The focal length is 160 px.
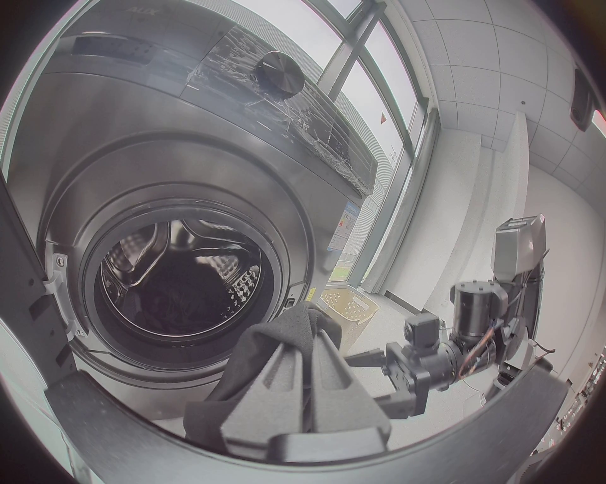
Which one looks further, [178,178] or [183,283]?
[183,283]

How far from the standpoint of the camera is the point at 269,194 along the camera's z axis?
0.696 feet

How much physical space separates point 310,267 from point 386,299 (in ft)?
7.347

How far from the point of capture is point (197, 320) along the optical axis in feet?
1.100

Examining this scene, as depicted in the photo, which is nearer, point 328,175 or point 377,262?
point 328,175

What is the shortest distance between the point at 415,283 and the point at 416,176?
142.7 cm

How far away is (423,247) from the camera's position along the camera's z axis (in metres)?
1.867

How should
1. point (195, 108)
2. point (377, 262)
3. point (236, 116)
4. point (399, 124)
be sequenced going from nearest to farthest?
1. point (195, 108)
2. point (236, 116)
3. point (399, 124)
4. point (377, 262)

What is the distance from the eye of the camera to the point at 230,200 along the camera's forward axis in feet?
0.607

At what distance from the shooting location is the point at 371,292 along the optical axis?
205.9 cm

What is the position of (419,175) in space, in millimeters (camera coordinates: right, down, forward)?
(1579, -886, 1824)

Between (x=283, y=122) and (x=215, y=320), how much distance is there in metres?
0.426

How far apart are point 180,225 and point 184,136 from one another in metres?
0.344

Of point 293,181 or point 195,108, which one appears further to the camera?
point 293,181

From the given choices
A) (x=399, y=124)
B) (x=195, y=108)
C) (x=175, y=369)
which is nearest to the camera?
(x=195, y=108)

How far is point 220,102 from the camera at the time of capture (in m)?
0.122

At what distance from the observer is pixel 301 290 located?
0.348m

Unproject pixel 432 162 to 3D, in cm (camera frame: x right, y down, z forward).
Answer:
(183.1, -112.2, 179.5)

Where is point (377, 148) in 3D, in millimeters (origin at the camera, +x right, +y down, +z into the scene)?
(718, -896, 1361)

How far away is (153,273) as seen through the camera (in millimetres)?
360

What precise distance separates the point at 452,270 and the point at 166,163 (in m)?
2.969

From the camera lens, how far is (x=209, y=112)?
122mm

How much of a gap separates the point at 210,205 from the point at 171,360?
30.1 centimetres
